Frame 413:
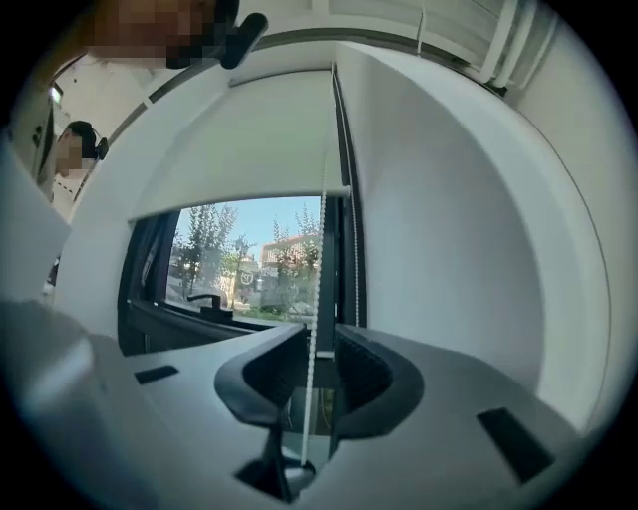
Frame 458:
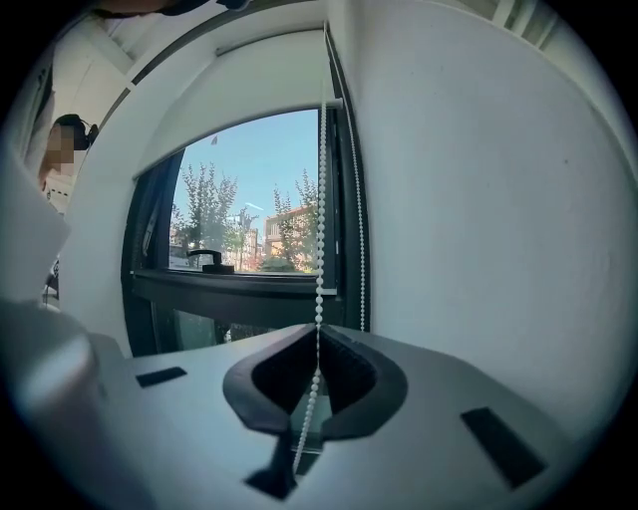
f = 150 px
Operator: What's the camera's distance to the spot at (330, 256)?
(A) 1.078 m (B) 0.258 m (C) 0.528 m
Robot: B
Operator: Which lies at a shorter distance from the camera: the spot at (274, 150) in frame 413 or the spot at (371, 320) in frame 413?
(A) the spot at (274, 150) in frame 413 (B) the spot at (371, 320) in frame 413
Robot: B
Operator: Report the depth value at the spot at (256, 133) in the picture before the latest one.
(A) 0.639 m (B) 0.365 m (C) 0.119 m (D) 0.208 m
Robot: B
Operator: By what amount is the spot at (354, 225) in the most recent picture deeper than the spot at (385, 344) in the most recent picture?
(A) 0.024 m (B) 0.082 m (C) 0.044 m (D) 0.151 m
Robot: D
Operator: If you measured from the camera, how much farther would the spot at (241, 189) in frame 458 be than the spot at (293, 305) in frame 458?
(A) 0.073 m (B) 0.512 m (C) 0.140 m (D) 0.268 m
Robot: C
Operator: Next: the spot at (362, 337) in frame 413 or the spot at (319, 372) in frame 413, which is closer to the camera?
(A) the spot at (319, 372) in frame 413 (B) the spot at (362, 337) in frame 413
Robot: B
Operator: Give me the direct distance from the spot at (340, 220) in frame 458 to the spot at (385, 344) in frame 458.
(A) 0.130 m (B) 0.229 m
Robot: B
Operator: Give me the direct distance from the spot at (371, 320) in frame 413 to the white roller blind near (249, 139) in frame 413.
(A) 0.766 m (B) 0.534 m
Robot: B
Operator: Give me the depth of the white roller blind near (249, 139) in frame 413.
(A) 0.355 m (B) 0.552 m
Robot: A
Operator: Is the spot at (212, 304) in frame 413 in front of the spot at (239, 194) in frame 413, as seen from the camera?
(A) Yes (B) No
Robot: B
